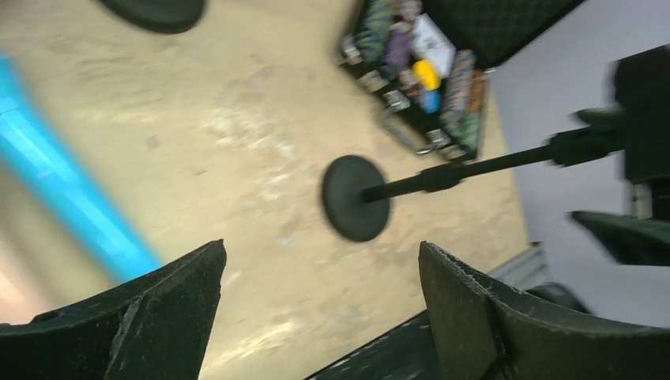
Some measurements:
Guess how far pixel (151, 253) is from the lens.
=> 26.0 centimetres
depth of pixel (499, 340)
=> 7.7 centimetres
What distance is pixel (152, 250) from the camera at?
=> 28.2 centimetres
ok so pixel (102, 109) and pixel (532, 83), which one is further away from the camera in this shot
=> pixel (532, 83)
